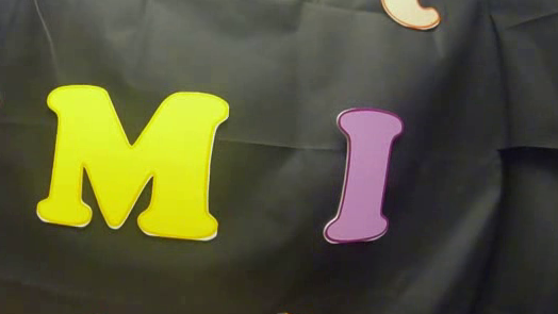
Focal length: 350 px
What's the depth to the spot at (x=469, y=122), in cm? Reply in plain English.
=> In this image, the depth of the spot at (x=469, y=122) is roughly 82.1 centimetres.
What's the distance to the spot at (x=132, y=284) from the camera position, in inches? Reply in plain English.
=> Looking through the camera, the spot at (x=132, y=284) is about 22.9 inches away.
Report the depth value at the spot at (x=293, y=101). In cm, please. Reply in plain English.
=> The range from the camera to the spot at (x=293, y=101) is 69.5 centimetres.
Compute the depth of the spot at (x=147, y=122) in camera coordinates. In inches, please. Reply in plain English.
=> In this image, the depth of the spot at (x=147, y=122) is roughly 24.1 inches.
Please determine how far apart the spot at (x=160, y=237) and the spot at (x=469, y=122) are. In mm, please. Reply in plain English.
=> A string stretched from the spot at (x=160, y=237) to the spot at (x=469, y=122) would measure 829 millimetres.
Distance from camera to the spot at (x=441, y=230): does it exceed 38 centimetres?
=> Yes
